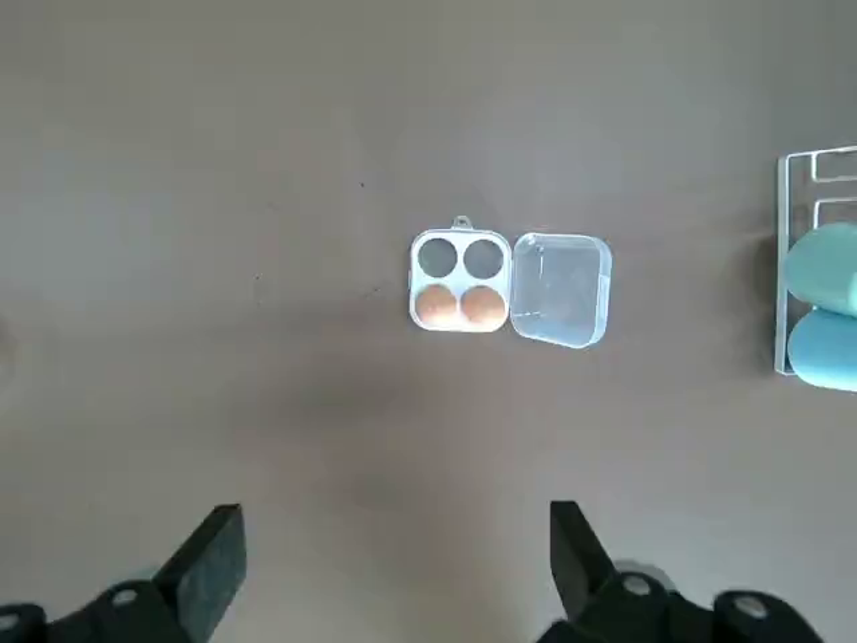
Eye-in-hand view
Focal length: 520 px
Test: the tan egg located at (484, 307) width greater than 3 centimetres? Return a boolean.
True
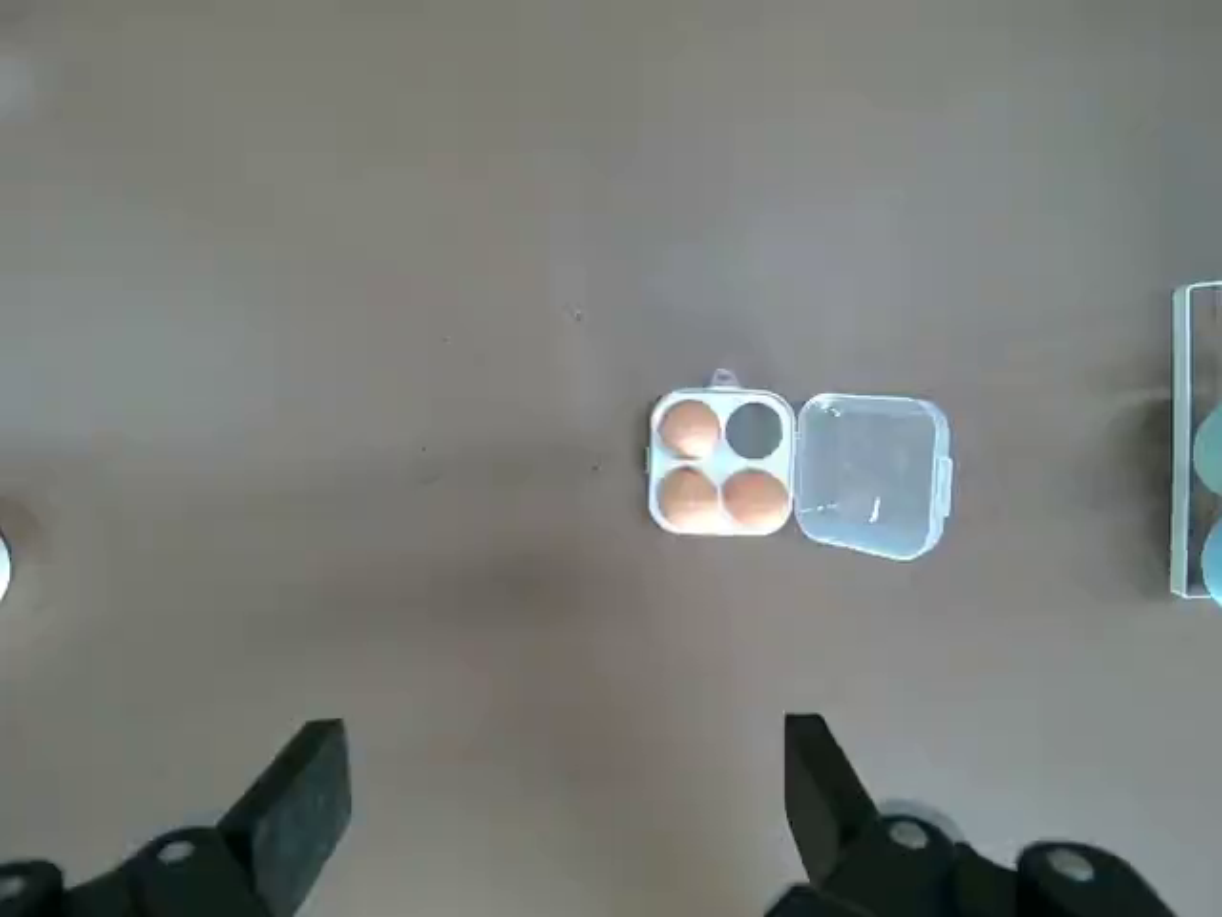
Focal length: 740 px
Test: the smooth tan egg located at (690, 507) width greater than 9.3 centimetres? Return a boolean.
False
